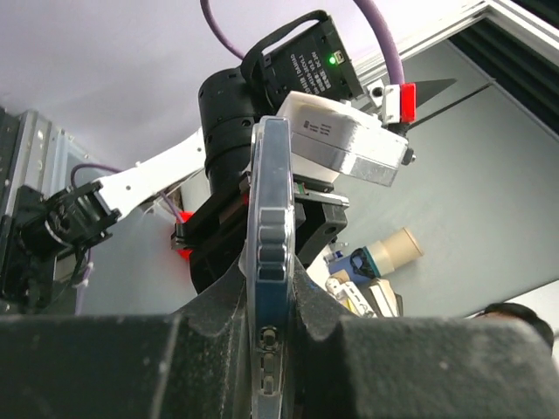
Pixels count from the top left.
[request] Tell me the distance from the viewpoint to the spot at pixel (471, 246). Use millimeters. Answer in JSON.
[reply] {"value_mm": 2458}
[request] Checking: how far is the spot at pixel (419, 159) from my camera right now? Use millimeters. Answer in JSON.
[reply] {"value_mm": 2938}
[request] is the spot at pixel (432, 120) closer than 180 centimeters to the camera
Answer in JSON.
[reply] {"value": false}
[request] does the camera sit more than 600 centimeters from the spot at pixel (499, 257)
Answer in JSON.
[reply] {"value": false}
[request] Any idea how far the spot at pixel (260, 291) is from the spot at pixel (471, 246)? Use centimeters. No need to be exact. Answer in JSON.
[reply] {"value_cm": 278}
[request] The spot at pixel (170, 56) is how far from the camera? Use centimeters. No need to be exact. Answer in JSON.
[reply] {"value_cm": 64}
